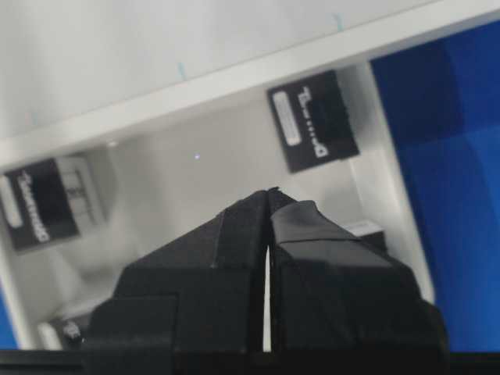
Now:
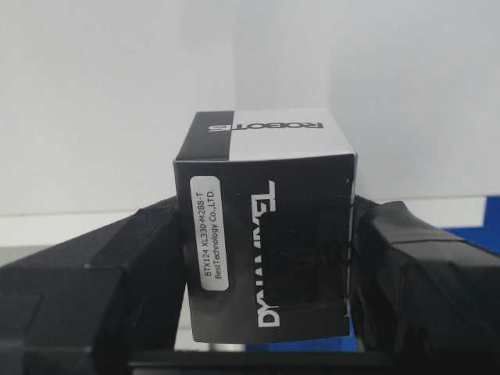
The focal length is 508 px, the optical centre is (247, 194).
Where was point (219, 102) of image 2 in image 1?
out of view
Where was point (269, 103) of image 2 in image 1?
out of view
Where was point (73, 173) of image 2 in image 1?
[243, 29]
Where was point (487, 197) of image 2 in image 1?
out of view
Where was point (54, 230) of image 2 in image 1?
[236, 81]
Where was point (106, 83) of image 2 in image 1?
out of view
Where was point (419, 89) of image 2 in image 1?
out of view
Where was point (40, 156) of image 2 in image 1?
[218, 23]
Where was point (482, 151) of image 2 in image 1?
out of view
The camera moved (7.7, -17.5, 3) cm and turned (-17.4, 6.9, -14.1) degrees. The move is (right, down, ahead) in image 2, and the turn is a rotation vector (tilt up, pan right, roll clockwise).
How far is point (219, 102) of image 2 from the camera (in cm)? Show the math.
In image 1: out of view, so can't triangulate
Estimated depth ≈ 21.5 cm
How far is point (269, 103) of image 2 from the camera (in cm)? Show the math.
In image 1: out of view, so can't triangulate
Estimated depth ≈ 21.6 cm
